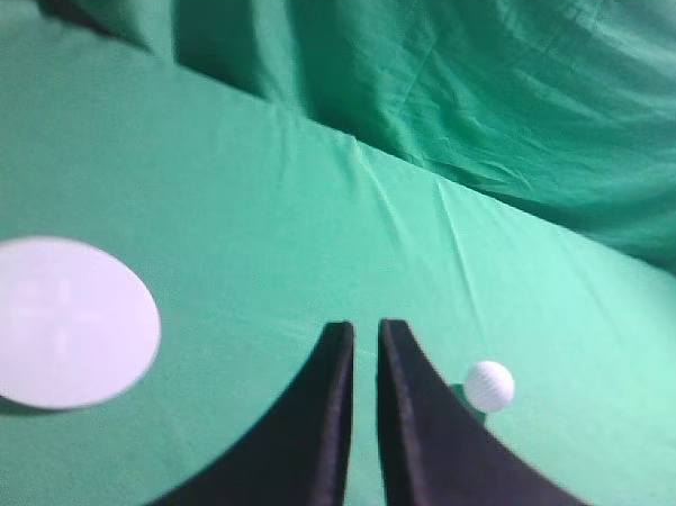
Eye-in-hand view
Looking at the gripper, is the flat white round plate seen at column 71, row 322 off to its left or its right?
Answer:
left
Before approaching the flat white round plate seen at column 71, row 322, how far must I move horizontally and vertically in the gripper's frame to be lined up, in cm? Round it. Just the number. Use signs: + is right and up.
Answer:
[-18, -11]
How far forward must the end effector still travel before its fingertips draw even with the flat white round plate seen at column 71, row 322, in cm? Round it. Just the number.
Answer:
19
